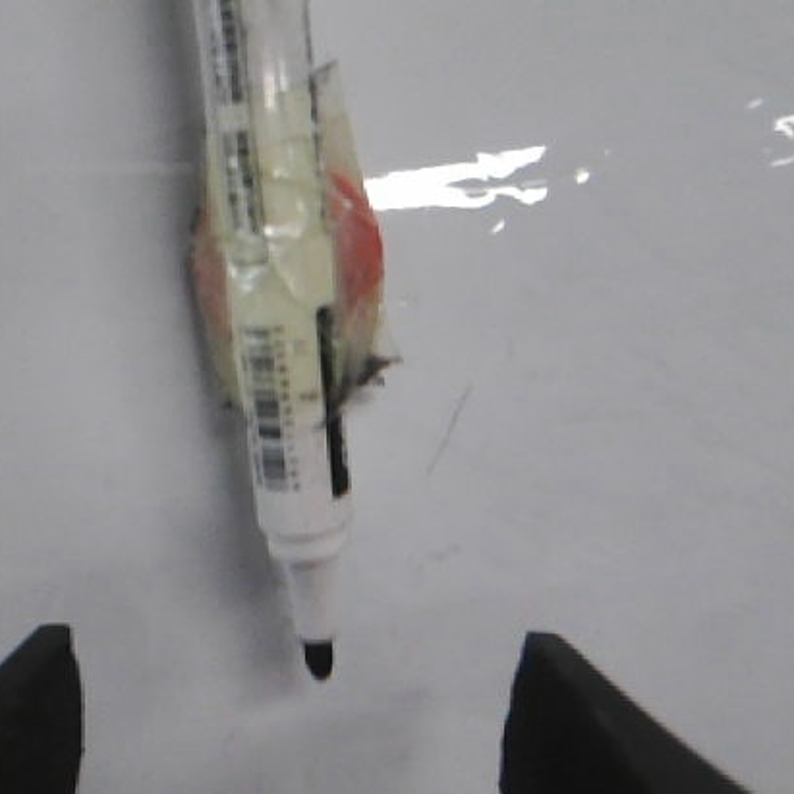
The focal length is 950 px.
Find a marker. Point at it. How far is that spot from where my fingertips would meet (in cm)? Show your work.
Where the fingertips would meet: at (293, 696), depth ≈ 11.6 cm
Marker: at (284, 323), depth ≈ 13.2 cm
Forward = object depth - fingertip depth = 13.2 - 11.6 = 1.6 cm
Right of the fingertips ≈ -0.1 cm
Down from the fingertips ≈ -4.7 cm
Distance = √(forward² + right² + down²) = √(1.6² + (-0.1)² + (-4.7)²) = 5.0 cm
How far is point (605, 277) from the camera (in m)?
0.162
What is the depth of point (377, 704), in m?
0.172
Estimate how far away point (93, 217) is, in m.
0.149
